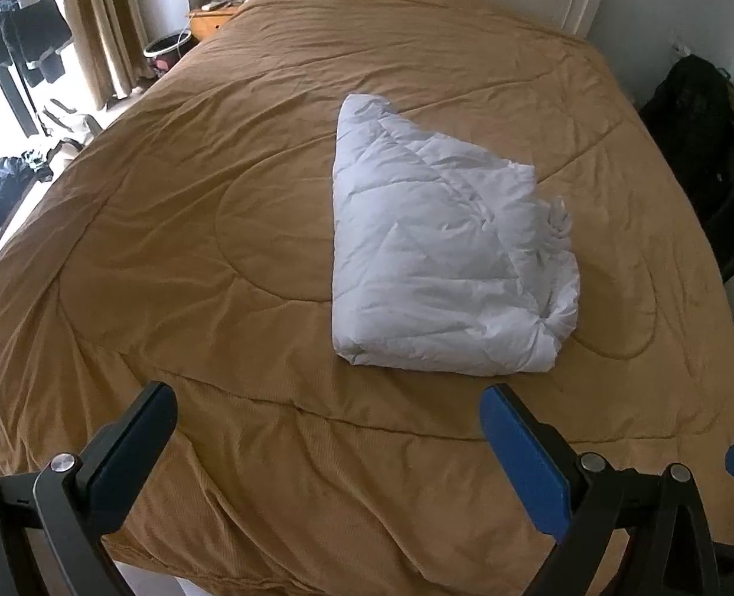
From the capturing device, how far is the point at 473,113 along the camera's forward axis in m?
0.675

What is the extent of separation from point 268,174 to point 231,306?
0.220 m

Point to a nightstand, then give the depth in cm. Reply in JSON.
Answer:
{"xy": [212, 16], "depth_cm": 115.6}

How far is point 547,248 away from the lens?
1.382 feet

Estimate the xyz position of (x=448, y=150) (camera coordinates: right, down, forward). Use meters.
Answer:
(0.109, -0.189, 0.438)

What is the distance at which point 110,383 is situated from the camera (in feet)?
1.094

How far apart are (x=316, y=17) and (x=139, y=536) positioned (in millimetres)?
1200

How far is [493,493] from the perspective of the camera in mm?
349

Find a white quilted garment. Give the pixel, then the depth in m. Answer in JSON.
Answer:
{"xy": [444, 249], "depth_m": 0.373}

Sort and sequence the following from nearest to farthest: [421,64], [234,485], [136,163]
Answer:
[234,485], [136,163], [421,64]

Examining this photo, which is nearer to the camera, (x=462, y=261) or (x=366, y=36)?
(x=462, y=261)

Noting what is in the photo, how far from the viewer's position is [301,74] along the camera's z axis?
65.5 centimetres

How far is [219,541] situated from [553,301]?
44.7 centimetres

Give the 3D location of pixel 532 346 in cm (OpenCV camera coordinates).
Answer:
(17.1, 5.2, 34.6)

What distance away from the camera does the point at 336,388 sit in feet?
1.262

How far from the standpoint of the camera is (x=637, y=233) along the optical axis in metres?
0.570

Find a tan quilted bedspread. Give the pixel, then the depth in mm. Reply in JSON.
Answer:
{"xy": [195, 249], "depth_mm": 433}

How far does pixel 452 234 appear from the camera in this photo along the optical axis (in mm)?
379

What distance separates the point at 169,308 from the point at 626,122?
1.280m

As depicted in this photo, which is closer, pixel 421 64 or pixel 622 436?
pixel 622 436
